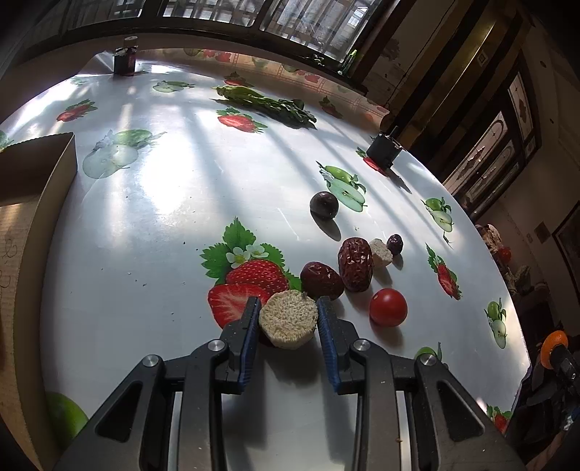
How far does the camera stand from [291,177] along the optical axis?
23.3 cm

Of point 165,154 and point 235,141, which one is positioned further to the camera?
point 235,141

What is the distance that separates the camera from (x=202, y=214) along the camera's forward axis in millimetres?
155

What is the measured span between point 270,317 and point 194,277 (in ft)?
0.174

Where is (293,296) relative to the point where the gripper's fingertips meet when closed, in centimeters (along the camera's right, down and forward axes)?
(0.3, -0.6, -1.1)

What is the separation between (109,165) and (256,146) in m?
0.167

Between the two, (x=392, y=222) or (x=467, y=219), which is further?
(x=467, y=219)

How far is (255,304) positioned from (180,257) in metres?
0.058

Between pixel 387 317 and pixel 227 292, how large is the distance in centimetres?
11.3

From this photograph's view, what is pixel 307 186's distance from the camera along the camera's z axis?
0.768 ft

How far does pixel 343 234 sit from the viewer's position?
0.687ft

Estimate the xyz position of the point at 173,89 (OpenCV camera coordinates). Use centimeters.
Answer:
(-20.8, -27.9, 28.8)

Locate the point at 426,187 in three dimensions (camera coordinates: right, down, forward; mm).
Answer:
(316, -130, 431)

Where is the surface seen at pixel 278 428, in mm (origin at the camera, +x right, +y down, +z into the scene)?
(-6, 98, 88)

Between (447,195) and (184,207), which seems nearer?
(184,207)

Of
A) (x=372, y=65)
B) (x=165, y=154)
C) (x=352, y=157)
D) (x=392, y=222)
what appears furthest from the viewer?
(x=372, y=65)

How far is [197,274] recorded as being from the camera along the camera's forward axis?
12.7cm

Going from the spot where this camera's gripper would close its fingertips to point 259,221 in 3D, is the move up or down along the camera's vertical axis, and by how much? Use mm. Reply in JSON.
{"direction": "up", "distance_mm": 52}

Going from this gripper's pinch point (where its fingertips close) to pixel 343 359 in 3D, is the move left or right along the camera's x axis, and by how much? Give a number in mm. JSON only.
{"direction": "right", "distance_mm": 20}

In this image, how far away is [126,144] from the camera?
0.165 m

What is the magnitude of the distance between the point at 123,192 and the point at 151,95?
0.827ft

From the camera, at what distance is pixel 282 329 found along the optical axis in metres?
0.105

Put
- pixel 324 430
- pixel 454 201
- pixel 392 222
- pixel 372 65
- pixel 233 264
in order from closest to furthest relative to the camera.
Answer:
pixel 324 430 < pixel 233 264 < pixel 392 222 < pixel 454 201 < pixel 372 65

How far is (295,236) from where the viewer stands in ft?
0.595

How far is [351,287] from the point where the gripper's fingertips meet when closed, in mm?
57

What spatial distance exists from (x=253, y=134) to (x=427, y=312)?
11.73 inches

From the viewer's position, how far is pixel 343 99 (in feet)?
1.768
